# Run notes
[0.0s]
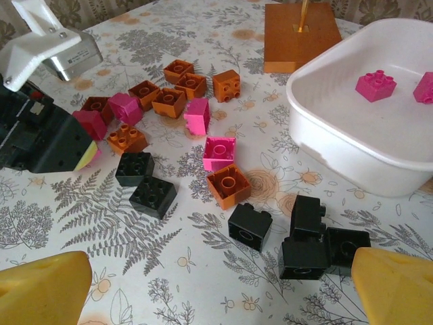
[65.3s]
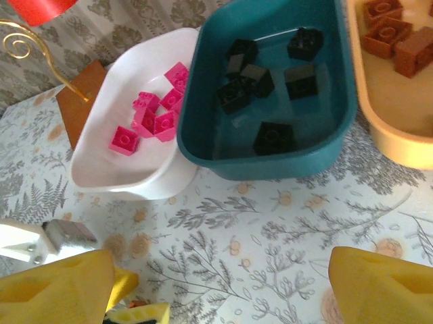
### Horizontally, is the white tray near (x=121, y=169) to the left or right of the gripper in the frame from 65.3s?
left

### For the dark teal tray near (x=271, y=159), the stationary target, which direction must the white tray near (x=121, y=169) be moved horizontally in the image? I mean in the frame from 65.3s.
right

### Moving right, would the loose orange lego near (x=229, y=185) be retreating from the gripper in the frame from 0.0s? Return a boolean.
True

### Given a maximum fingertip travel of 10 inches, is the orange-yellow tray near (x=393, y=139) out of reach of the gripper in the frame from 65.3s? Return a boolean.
False

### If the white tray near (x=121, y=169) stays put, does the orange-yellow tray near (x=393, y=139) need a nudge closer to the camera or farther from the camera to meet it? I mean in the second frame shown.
farther

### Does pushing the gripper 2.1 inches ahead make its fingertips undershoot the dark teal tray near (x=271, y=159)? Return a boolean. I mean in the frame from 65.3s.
True

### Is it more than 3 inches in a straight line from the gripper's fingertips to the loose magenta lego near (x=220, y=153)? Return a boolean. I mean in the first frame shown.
True

